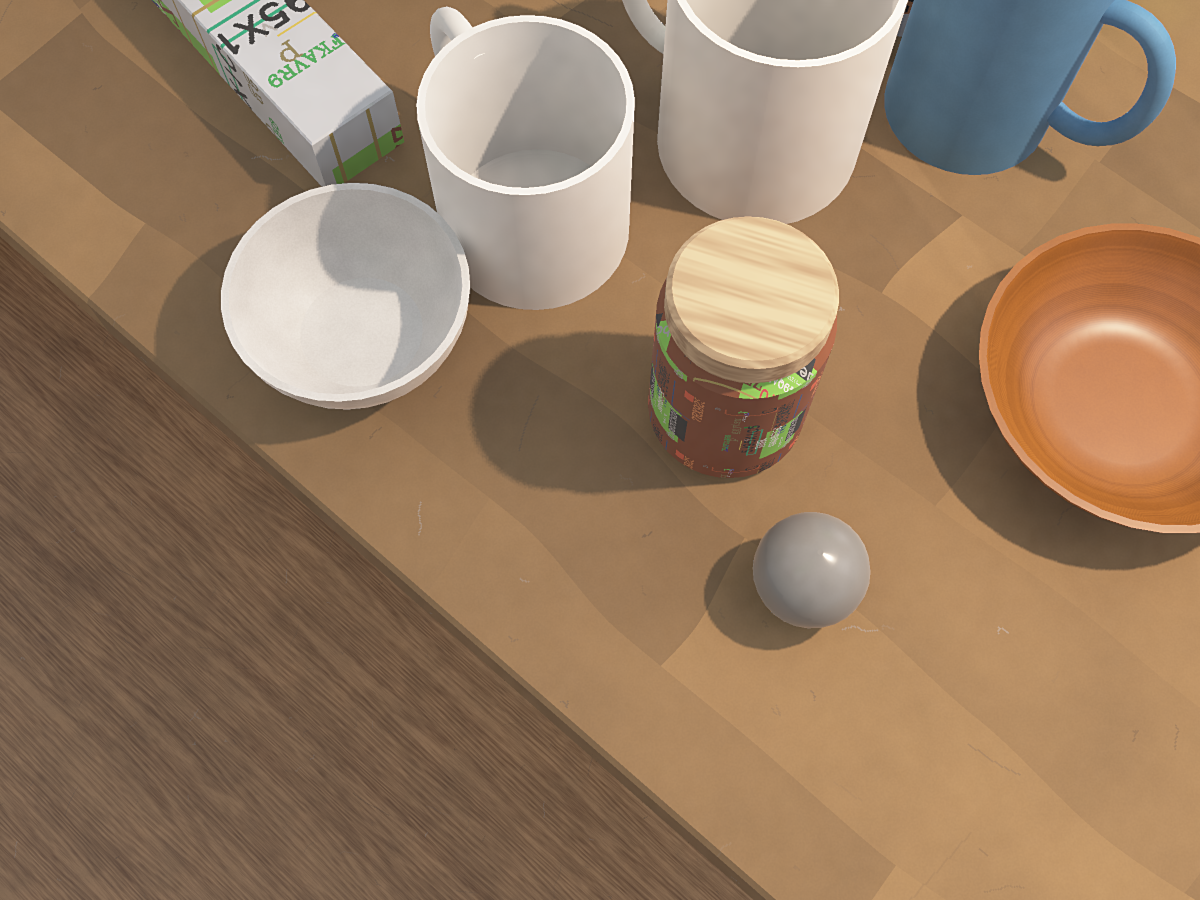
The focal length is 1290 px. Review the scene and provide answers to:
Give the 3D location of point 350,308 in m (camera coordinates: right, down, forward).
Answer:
(-0.104, -0.059, 0.535)

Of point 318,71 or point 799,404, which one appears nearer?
point 799,404

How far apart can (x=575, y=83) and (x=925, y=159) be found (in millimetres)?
162

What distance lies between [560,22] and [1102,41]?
0.882 feet

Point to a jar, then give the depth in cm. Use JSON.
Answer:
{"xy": [740, 345], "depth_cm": 42.0}

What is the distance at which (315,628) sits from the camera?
4.351ft

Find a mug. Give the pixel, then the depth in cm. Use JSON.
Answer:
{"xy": [1011, 78], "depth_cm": 50.4}

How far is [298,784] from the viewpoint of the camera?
1.267m

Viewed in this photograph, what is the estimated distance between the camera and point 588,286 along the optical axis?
21.08 inches

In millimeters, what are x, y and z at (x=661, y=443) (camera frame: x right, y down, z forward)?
(24, -3, 510)

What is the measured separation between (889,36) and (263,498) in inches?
41.10

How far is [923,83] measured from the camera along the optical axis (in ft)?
1.749

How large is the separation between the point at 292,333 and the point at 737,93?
7.98 inches

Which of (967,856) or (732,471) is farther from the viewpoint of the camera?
(732,471)

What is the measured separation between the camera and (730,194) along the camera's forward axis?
53.7 centimetres

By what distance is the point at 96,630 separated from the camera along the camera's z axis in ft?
4.347

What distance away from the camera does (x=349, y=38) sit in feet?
1.944

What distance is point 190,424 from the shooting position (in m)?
1.412

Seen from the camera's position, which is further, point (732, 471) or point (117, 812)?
point (117, 812)
